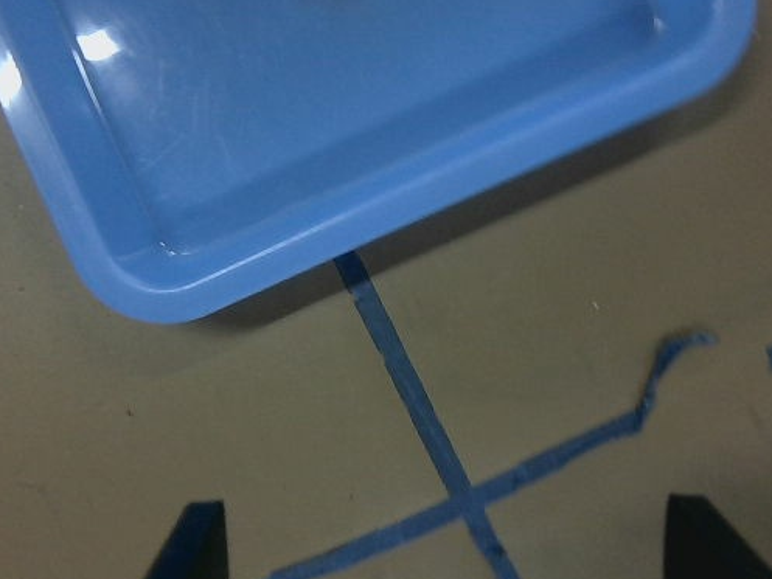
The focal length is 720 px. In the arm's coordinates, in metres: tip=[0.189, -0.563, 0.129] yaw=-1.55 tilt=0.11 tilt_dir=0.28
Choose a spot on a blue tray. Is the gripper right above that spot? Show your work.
Blue tray: pixel (241, 98)
Going straight down, the gripper lands at: (429, 401)
Offset right in the picture: about -0.073 m
Offset up in the picture: about 0.125 m
Picture right, in the arm's axes = (cos(yaw), sin(yaw)) = (cos(-1.55), sin(-1.55)) = (0.021, -1.000)
Picture up, in the arm's axes = (-sin(yaw), cos(yaw)) = (1.000, 0.021)
Move = offset right * picture right + offset up * picture up = -0.073 * (0.021, -1.000) + 0.125 * (1.000, 0.021) = (0.123, 0.076) m
Goal = tip + move = (0.189, -0.563) + (0.123, 0.076) = (0.312, -0.487) m
Length of the move = sqrt(0.123^2 + 0.076^2) = 0.145 m
Lined up (within 0.02 m)? 0.145 >= 0.02, so no
